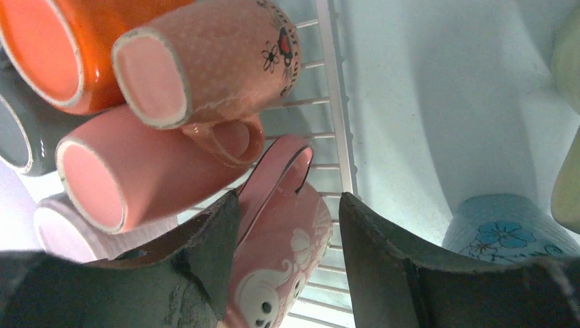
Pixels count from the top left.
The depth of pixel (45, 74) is 0.170m.
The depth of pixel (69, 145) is 0.151m.
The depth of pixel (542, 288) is 0.034m.
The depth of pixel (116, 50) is 0.129m.
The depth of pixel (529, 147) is 0.188m.
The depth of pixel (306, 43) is 0.223m.
